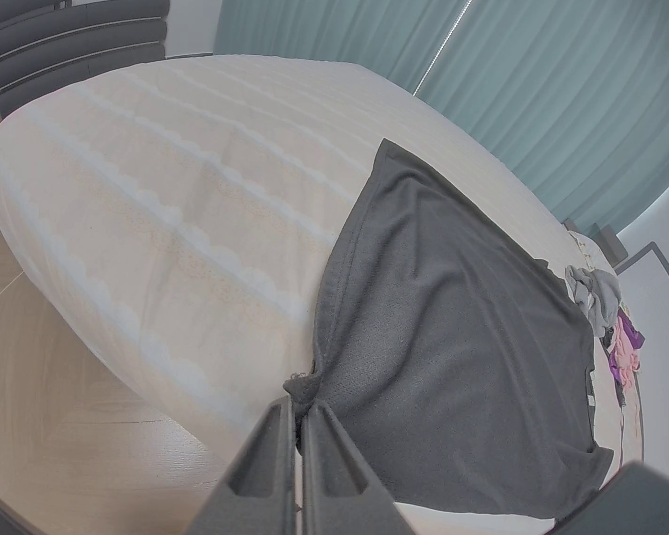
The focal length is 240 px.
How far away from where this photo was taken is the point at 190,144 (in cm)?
20.9

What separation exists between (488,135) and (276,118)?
1595 millimetres

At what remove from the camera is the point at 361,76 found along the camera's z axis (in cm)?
86.6

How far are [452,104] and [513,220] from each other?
1.216 m

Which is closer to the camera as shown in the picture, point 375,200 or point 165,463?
point 375,200

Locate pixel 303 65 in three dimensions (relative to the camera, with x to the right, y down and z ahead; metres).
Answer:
(-0.076, -0.633, 0.627)

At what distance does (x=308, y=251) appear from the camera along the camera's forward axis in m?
0.199

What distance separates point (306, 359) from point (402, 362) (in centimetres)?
6.4

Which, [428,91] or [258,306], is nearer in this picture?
[258,306]

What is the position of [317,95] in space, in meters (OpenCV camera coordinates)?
(-0.026, -0.356, 0.445)

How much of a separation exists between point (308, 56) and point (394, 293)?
78.76 inches

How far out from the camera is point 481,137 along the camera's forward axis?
1349mm

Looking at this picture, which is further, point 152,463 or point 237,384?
point 152,463

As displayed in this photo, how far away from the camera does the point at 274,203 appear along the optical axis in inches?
8.36

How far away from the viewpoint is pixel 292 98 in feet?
1.267

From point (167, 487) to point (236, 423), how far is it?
0.475 metres

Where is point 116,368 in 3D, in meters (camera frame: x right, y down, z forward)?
(-0.158, 0.074, 0.126)

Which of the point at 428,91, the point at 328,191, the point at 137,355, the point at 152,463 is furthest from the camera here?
the point at 428,91

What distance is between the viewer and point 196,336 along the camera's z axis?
12.8 centimetres

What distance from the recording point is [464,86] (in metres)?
1.201

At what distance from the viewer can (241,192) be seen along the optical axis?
0.202 meters

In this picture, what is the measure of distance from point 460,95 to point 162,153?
1.710 m

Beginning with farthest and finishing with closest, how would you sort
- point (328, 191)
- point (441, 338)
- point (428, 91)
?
1. point (428, 91)
2. point (328, 191)
3. point (441, 338)
